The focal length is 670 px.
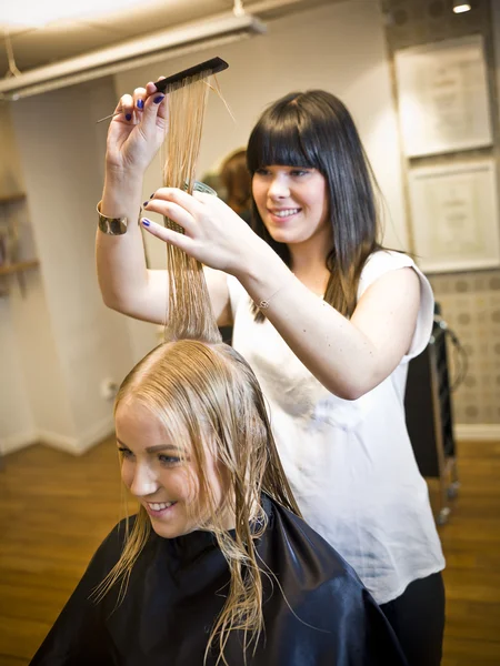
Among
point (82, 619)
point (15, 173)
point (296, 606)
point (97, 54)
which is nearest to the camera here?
point (296, 606)

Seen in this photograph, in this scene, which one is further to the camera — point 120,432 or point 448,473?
point 448,473

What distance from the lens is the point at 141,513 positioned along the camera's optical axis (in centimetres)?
123

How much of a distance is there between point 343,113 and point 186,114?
0.39 metres

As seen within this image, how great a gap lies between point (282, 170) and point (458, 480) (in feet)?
8.26

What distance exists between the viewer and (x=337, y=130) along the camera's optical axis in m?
1.22

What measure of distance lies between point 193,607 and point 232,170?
248 cm

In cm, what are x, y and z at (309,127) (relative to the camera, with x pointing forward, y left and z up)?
(120, -11, 37)

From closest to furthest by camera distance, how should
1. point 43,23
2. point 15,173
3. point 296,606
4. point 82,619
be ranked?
1. point 296,606
2. point 82,619
3. point 43,23
4. point 15,173

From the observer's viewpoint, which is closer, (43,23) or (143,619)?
(143,619)

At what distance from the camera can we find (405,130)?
3.45 m

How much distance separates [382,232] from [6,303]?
11.5 feet

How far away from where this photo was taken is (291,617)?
1.04 metres

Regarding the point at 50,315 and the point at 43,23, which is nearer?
the point at 43,23

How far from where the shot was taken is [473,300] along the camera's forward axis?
3584mm

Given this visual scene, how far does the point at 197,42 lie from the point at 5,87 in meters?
0.93

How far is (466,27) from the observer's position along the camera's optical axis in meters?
3.26

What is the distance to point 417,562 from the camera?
1285 millimetres

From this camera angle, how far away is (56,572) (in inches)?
117

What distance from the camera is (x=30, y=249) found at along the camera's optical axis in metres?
4.26

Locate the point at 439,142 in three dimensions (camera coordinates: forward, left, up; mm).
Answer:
(3436, -976, 982)

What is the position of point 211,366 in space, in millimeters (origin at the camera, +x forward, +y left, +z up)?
(1050, 60, -53)

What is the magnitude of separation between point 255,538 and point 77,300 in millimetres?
3613
